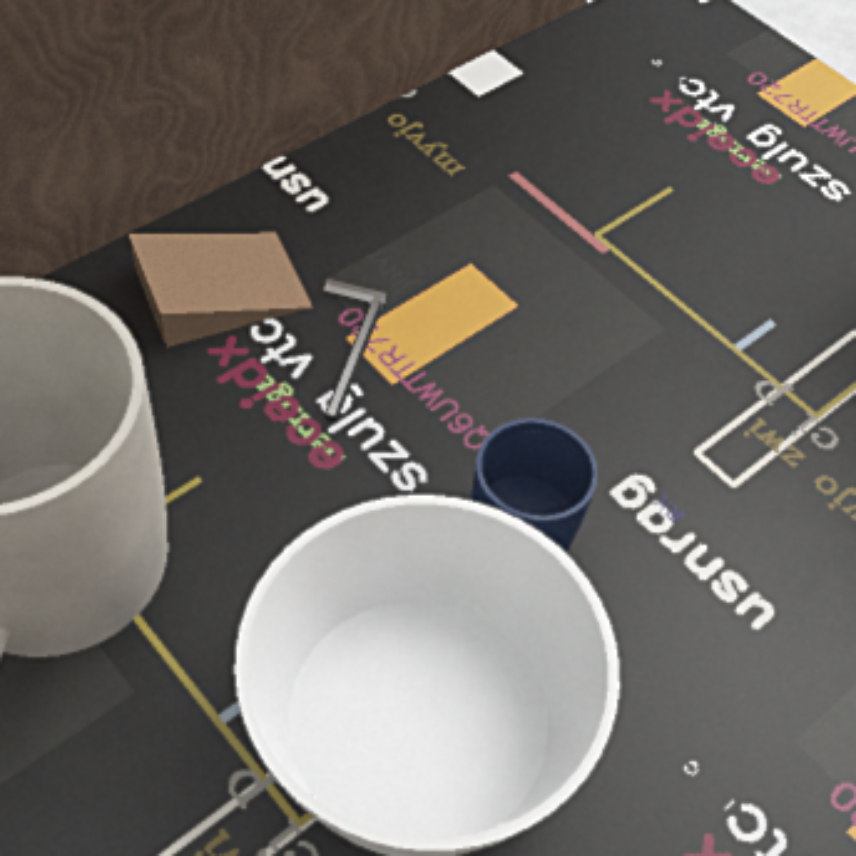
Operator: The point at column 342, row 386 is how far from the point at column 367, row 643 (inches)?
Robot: 4 in
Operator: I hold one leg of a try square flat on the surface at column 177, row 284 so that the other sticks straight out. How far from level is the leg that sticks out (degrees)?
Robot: 72°
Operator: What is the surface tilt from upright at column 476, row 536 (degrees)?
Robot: 11°
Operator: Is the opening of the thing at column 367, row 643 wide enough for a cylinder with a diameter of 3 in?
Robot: Yes
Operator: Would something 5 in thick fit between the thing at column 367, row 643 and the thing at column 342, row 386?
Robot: No
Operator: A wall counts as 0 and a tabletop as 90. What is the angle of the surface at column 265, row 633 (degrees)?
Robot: 12°
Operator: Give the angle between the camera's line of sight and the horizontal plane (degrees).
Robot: 54°
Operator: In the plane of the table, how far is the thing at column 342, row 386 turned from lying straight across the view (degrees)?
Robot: 75°
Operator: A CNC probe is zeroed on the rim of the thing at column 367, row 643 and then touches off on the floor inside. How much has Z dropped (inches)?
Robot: 2 in
